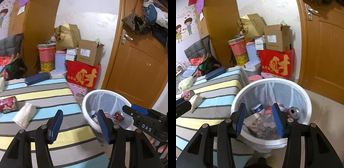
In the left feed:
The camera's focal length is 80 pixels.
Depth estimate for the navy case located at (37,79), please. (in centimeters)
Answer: 36.1cm.
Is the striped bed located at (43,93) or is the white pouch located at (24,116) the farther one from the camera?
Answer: The striped bed.
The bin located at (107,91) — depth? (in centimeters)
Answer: 39.2cm.
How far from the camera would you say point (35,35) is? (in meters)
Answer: 0.751m.
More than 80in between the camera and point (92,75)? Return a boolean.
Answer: False
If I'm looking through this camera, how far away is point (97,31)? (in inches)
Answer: 31.8in.
